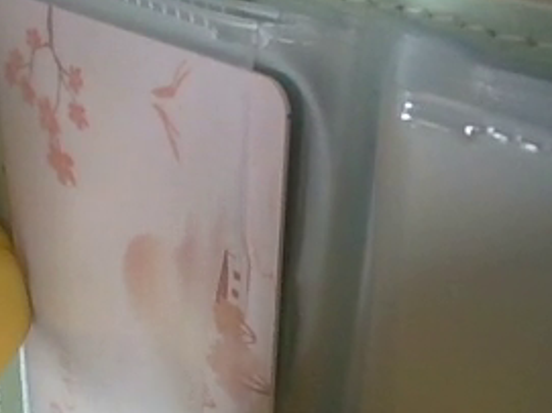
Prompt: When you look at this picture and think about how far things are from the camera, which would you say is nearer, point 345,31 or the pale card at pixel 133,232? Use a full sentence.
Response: Comparing point 345,31 with the pale card at pixel 133,232, the nearer to the camera is point 345,31.

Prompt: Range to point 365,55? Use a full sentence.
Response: Measured from the camera, point 365,55 is 73 millimetres away.

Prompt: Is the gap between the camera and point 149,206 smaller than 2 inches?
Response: no

